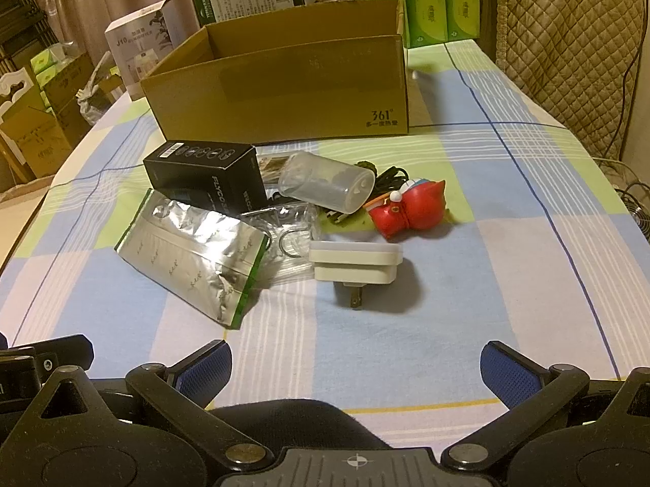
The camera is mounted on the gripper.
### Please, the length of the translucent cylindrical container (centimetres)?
8.4 centimeters

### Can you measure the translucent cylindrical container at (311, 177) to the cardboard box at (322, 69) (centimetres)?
14.4 centimeters

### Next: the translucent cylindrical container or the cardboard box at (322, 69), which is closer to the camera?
the translucent cylindrical container

